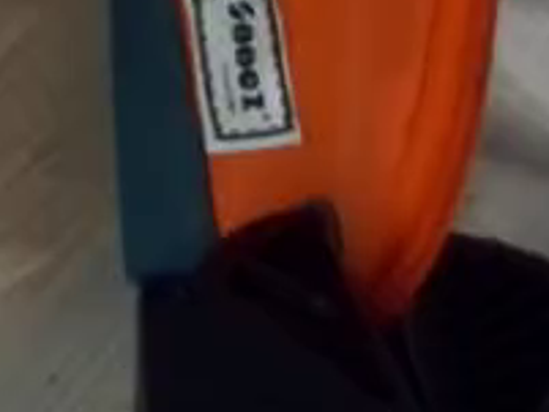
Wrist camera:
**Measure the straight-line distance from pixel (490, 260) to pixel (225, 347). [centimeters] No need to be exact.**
6 cm

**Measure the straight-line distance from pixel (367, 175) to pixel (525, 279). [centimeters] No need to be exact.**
3 cm

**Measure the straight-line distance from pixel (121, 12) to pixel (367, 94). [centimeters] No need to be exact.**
6 cm

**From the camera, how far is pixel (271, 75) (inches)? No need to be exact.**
7 in

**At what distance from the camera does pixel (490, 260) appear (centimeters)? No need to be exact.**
18 cm

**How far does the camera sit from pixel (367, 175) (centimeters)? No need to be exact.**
18 cm

